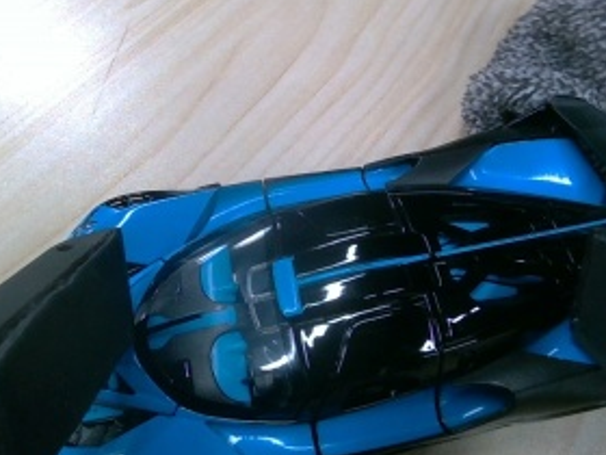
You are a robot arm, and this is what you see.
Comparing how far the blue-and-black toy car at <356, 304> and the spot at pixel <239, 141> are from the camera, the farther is the spot at pixel <239, 141>.
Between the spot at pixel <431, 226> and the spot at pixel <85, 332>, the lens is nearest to the spot at pixel <85, 332>.
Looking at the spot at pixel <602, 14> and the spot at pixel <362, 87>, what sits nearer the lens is the spot at pixel <602, 14>.
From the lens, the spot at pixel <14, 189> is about 138 mm away.
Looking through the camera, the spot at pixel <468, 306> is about 91 mm away.
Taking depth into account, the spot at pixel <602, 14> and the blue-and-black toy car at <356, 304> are 110 mm apart.
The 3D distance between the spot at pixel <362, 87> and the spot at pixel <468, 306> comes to 94 mm.
